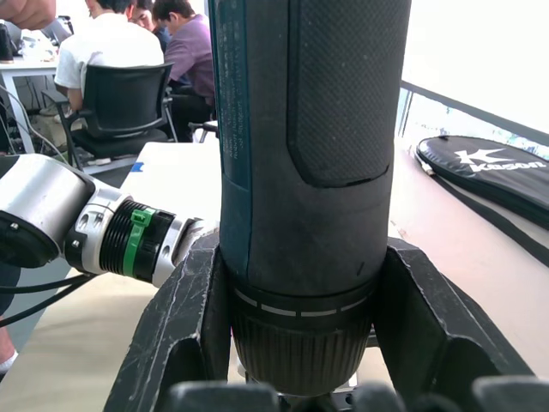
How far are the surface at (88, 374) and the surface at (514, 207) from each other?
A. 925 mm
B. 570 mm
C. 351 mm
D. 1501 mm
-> B
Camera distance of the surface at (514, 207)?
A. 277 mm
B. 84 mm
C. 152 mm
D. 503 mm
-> D
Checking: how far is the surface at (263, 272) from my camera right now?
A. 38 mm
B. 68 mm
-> B
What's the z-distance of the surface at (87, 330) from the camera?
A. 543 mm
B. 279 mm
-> B
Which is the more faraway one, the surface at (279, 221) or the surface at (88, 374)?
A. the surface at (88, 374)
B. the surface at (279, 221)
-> A
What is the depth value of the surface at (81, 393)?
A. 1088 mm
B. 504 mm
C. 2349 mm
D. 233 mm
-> D
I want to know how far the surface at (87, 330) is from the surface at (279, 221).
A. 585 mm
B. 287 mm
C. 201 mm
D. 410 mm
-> B
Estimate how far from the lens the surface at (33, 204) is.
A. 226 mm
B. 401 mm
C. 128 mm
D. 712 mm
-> A
